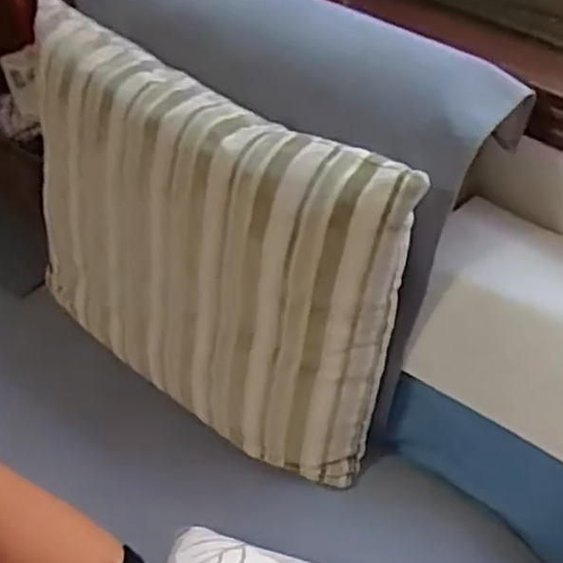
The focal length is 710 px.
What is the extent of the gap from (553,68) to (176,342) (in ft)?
2.053

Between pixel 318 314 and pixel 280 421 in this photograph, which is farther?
pixel 280 421

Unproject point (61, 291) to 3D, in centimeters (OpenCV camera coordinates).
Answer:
(-35.3, 2.2, 119.5)

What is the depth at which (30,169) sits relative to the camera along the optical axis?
4.213ft

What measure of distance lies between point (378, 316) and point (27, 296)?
706 mm

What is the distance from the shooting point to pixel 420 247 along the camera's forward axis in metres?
0.867

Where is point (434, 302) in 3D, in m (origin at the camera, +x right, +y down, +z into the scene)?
(0.197, 0.028, 0.902)

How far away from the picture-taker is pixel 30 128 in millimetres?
1303

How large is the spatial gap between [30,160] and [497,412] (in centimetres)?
88.4

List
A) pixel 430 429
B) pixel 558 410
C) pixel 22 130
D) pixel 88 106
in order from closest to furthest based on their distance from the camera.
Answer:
1. pixel 558 410
2. pixel 430 429
3. pixel 88 106
4. pixel 22 130

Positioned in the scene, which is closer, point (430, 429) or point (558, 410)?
point (558, 410)

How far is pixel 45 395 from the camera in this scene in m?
1.108

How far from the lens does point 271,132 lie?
85.3 cm

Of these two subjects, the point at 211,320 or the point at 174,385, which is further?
the point at 174,385

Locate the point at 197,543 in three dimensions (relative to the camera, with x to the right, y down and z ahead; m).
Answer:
(-0.101, 0.313, 0.827)

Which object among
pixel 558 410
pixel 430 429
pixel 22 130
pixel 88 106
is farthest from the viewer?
pixel 22 130

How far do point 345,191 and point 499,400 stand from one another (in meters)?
0.331

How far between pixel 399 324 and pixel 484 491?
0.250 meters

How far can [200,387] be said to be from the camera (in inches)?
40.83

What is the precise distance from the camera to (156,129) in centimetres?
92.1

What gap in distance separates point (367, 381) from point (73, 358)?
503 millimetres

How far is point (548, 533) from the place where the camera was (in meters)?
0.861

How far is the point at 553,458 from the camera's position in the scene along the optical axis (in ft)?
2.720
